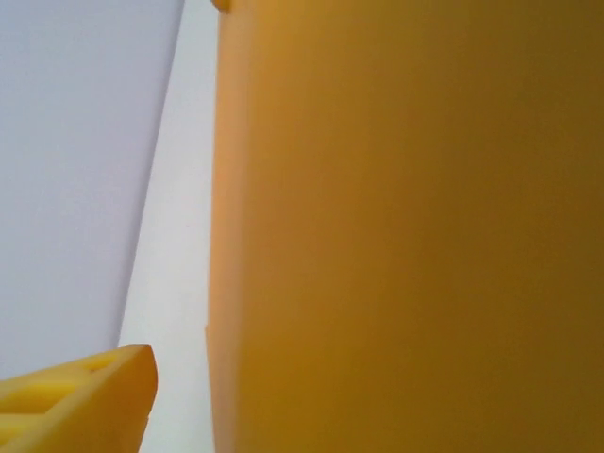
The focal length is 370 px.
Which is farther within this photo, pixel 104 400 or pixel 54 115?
pixel 54 115

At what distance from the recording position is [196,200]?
1.372 feet

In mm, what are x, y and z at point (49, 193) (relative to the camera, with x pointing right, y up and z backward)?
(-276, 36, -406)

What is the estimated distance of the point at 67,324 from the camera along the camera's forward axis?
0.43 meters

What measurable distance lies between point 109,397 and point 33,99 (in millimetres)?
428

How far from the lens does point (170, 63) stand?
506mm

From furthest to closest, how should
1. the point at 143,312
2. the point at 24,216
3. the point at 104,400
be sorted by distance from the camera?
the point at 143,312 → the point at 24,216 → the point at 104,400

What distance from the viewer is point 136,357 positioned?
0.280 feet

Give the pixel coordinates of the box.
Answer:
(407, 226)

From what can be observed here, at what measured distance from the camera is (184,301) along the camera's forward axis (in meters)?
0.40

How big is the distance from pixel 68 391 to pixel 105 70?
18.40 inches

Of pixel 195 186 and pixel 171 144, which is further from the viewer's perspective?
pixel 171 144

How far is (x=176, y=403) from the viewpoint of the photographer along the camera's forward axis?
379mm

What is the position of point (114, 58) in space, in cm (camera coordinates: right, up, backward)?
(-22.4, 20.4, -44.7)

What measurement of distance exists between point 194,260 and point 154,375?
1.033ft

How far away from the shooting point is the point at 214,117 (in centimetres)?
42.4

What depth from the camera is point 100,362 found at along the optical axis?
3.22 inches

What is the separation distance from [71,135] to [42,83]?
57 mm
